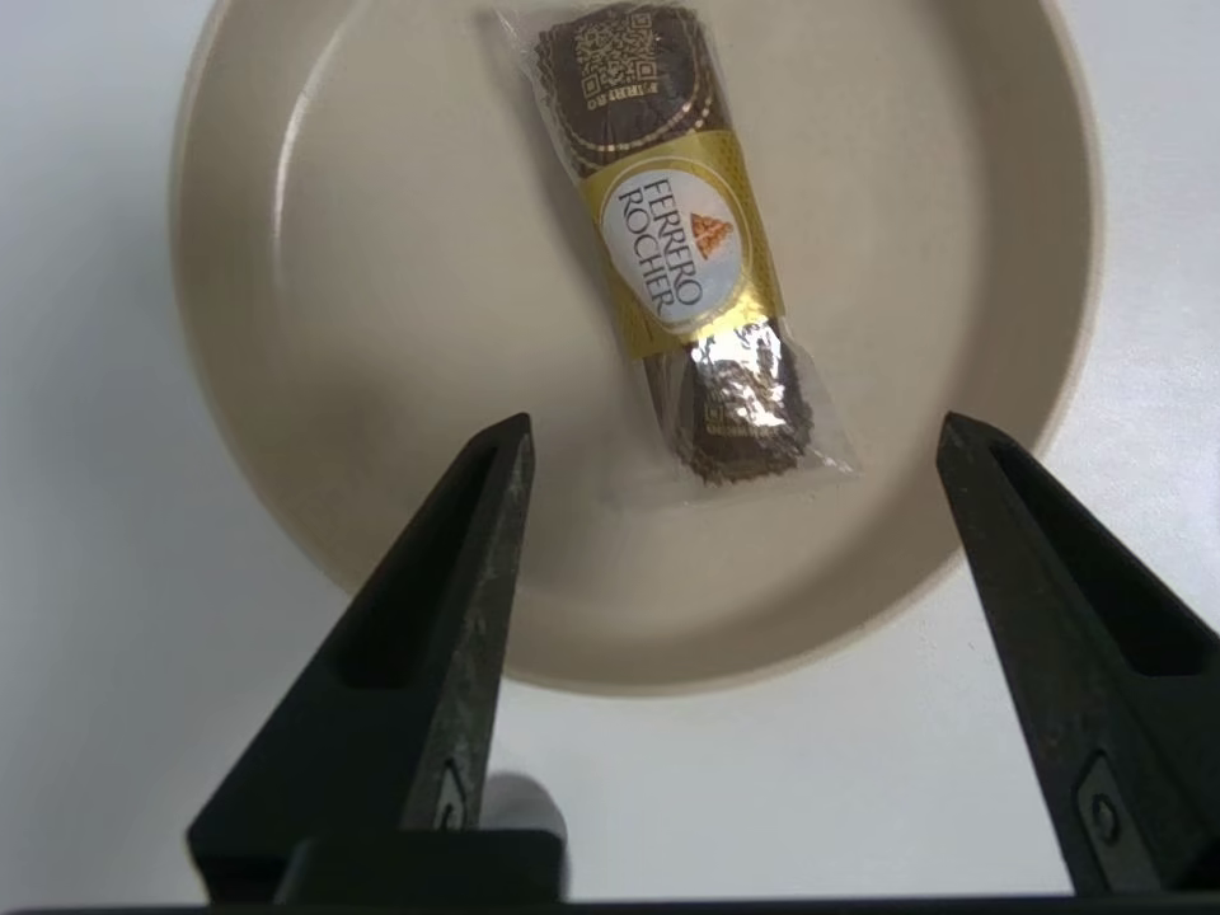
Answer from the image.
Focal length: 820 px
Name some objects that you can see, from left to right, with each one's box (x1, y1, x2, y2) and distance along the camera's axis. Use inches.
beige round plate: [173, 0, 1097, 691]; 8.9 in
Ferrero Rocher chocolate pack: [505, 4, 848, 484]; 7.4 in

